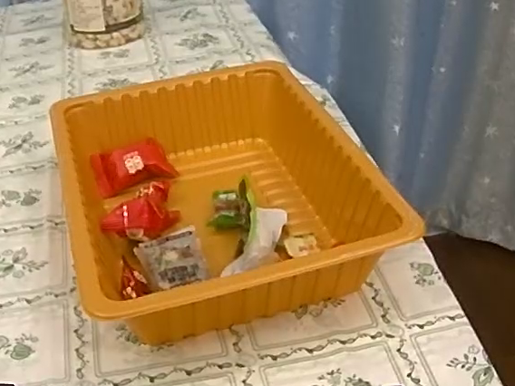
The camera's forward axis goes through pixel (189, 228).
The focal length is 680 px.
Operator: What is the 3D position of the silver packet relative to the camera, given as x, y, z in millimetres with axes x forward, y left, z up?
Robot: (471, 18, -18)
